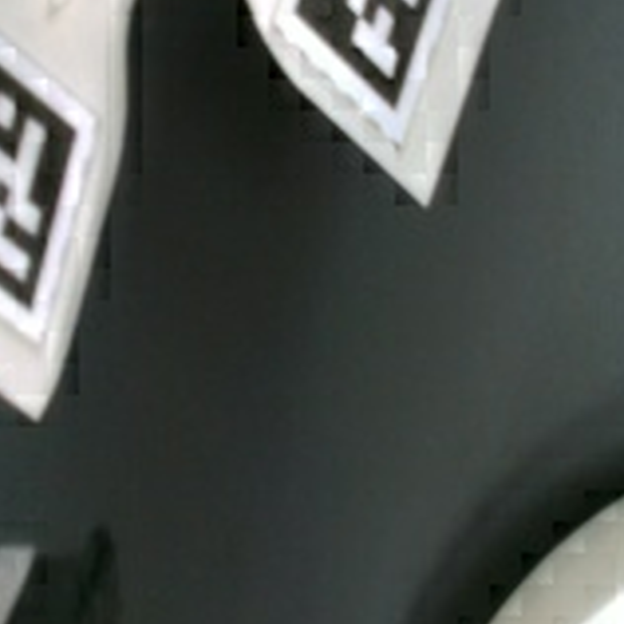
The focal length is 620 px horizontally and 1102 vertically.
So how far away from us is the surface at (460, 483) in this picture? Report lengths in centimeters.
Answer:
Looks like 16.3 centimeters.
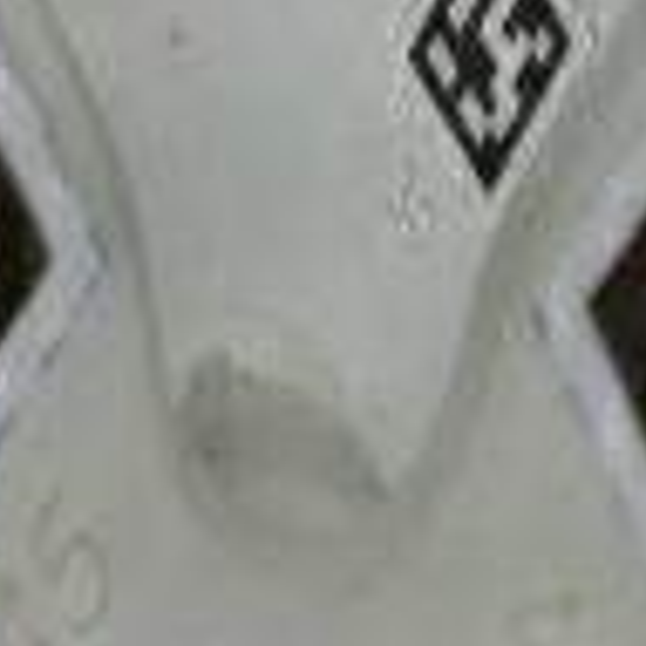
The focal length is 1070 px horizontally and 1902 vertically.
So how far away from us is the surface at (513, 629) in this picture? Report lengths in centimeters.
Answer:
Looks like 7.7 centimeters.
